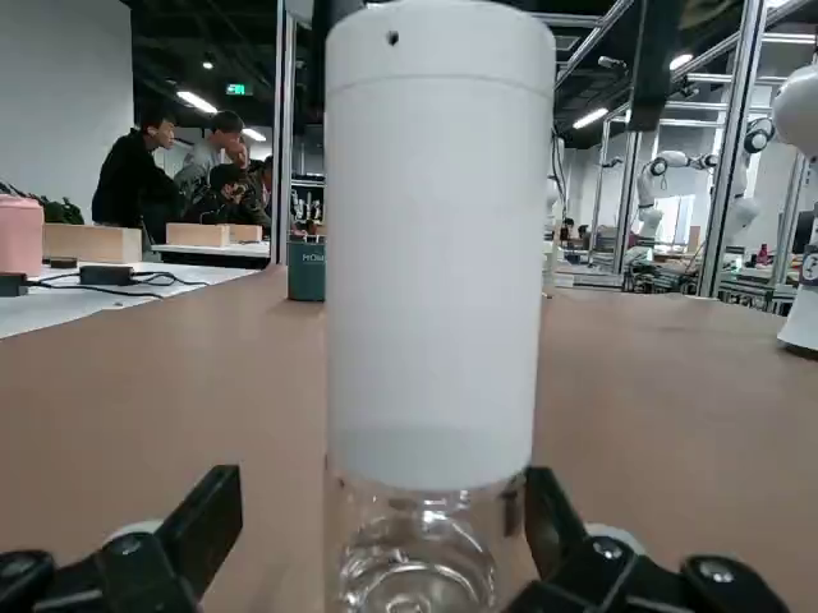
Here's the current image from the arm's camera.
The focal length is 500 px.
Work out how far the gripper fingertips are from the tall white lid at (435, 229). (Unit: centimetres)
~8.3 cm
